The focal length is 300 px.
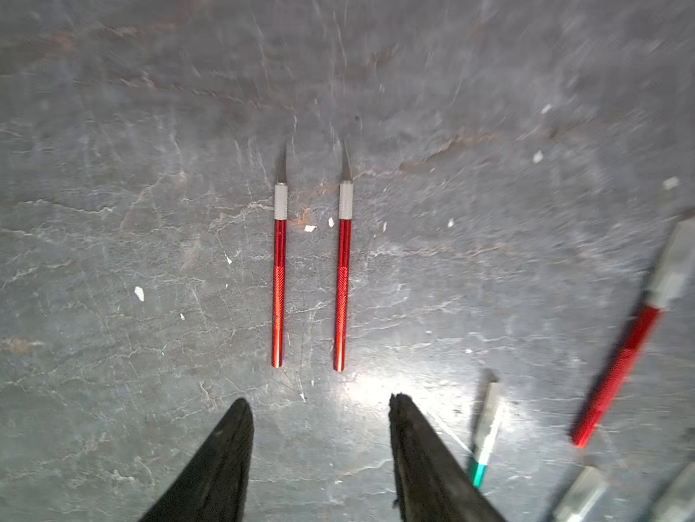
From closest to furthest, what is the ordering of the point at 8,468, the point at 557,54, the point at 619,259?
the point at 557,54
the point at 619,259
the point at 8,468

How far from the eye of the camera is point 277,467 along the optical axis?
0.224 m

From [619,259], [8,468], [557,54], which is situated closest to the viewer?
[557,54]

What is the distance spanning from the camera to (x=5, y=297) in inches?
7.88

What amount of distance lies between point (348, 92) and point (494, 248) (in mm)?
123

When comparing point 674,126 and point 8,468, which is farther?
point 8,468

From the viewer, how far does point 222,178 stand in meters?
0.181

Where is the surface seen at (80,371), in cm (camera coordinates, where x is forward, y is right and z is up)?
(21.1, -20.3, -7.9)

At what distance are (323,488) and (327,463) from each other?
0.020m

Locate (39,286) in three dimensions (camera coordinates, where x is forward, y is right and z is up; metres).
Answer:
(0.198, -0.225, -0.018)

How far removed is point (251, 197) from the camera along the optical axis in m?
0.183

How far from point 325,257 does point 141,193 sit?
0.419ft

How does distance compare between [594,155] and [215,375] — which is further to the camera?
[215,375]

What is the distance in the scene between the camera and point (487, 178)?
180 millimetres

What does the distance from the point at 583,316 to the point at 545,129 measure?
0.354 ft

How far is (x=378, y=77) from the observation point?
0.554 ft

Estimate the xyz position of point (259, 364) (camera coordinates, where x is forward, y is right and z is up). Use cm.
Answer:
(20.7, -6.3, -6.8)

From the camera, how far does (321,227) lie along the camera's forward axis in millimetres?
186

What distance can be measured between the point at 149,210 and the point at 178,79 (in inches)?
3.13

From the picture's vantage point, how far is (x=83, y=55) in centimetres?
16.6

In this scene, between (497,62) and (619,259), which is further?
(619,259)

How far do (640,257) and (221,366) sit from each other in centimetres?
26.9

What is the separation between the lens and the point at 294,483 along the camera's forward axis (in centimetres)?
22.6
